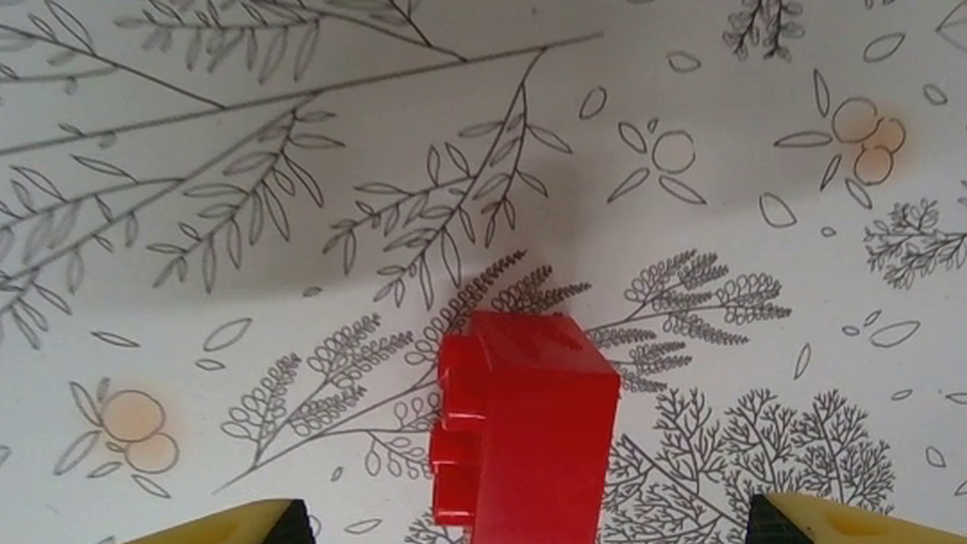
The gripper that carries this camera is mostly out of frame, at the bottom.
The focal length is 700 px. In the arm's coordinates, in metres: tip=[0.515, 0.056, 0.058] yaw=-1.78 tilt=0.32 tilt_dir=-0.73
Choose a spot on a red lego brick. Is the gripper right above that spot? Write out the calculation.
Red lego brick: at (524, 432)
Going straight down, the gripper lands at: (521, 496)
Error right in the image ~ 0.000 m
Error up in the image ~ 0.010 m
Image right, in the arm's axes = (cos(yaw), sin(yaw)) = (cos(-1.78), sin(-1.78)) = (-0.208, -0.978)
Image up, in the arm's axes = (-sin(yaw), cos(yaw)) = (0.978, -0.208)
Move = error right * image right + error up * image up = 0.000 * (-0.208, -0.978) + 0.010 * (0.978, -0.208) = (0.010, -0.002) m
New position = tip + move = (0.515, 0.056) + (0.010, -0.002) = (0.525, 0.054) m
Length of the move = sqrt(0.010**2 + (-0.002)**2) = 0.010 m
Lined up (within 0.02 m)? 0.010 < 0.02, so yes
